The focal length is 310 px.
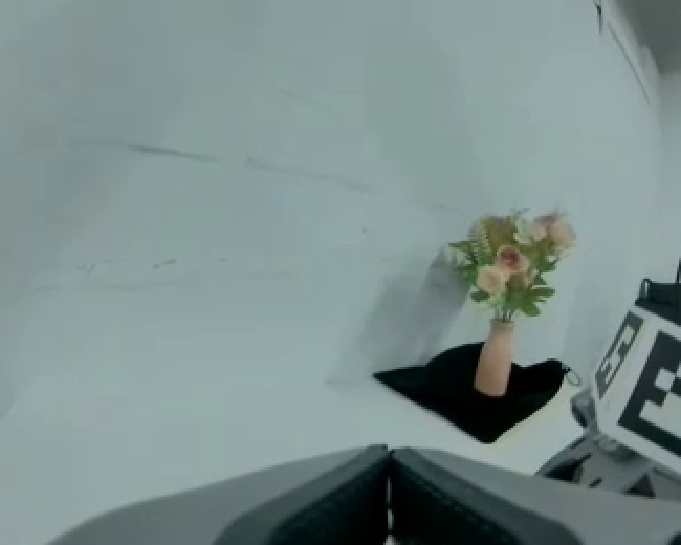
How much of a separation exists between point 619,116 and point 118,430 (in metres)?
1.824

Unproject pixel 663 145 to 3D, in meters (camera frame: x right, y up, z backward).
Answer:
(2.274, 0.989, -1.499)

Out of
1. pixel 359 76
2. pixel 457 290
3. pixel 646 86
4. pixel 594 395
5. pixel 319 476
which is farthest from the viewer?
pixel 646 86

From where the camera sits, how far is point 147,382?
0.375 meters

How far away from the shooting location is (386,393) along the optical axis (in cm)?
47.7

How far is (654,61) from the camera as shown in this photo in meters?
1.389

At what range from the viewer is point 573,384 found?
526mm

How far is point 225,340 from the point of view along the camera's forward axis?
418mm

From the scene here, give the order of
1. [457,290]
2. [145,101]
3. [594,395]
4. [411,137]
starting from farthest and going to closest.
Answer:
[457,290]
[411,137]
[145,101]
[594,395]

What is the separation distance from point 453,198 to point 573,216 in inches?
22.39

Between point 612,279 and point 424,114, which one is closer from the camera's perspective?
point 424,114

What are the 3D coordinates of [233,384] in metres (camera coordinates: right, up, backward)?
(-0.154, -0.155, -0.428)

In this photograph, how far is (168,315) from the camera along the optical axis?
0.381 m

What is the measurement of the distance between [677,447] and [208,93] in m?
0.521

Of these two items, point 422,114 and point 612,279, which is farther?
point 612,279

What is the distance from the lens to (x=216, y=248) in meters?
0.399

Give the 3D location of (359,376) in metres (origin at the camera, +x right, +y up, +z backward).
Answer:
(0.029, -0.178, -0.525)

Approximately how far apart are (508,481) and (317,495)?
2.07 inches

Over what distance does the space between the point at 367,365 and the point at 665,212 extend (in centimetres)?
249.3

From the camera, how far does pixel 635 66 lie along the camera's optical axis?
1.125m

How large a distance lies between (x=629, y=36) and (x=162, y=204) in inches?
89.53

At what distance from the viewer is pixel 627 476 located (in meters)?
0.094

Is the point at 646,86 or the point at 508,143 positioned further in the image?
the point at 646,86
